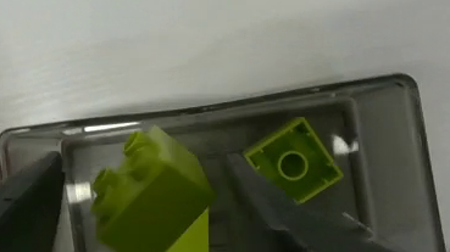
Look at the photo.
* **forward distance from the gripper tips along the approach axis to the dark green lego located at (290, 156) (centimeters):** 4.0
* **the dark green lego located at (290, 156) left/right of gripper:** right
